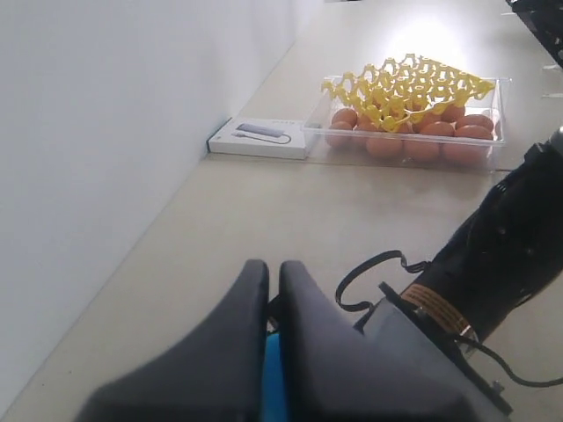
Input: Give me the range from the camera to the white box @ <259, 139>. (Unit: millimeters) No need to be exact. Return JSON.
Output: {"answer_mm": 861}
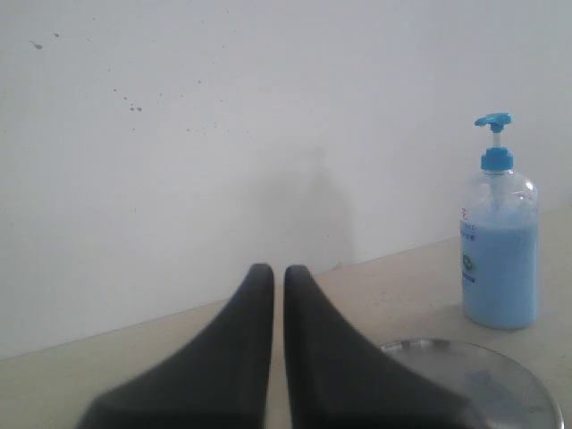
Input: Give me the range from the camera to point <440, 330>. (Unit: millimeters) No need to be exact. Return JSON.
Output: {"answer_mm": 484}
